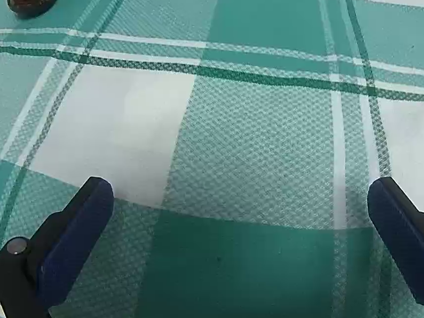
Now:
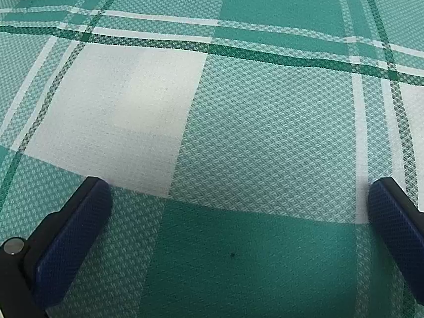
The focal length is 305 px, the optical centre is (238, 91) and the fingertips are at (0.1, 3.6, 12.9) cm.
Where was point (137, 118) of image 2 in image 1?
[132, 136]
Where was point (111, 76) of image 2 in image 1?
[108, 97]
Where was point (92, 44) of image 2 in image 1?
[89, 66]
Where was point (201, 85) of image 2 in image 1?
[191, 105]
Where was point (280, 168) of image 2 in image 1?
[262, 181]
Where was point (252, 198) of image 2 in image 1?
[236, 208]
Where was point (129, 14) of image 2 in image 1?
[123, 36]
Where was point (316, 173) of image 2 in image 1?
[294, 185]
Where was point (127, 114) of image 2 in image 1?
[123, 133]
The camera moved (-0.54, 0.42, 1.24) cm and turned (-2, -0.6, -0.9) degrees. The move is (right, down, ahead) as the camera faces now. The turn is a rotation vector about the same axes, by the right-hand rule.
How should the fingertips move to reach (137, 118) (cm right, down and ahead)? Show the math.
Match in image 1: (132, 136)
Lens distortion: small
Without the rotation = (132, 136) rotated by (2, 0.6, 0.9) degrees = (135, 123)
Disparity in y = 123 - 118 = 5 px, too small to triangulate
Estimated depth ≈ 13.1 cm
Right of the camera ≈ -4.5 cm
Down from the camera ≈ 1.2 cm
From the fingertips = (right, down, depth) - fingertips = (-4.5, 1.2, 13.1) - (0.1, 3.6, 12.9) = (-4.6, -2.4, 0.2) cm
Would the fingertips close on that exact spot? no
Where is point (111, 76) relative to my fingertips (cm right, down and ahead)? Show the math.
Match in image 1: (108, 97)
Lens distortion: too large to triangulate
Estimated depth ≈ 14.5 cm
Right of the camera ≈ -6.4 cm
Down from the camera ≈ -0.8 cm
From the fingertips = (right, down, depth) - fingertips = (-6.4, -0.8, 14.5) - (0.1, 3.6, 12.9) = (-6.5, -4.4, 1.6) cm
Would the fingertips close on that exact spot? no
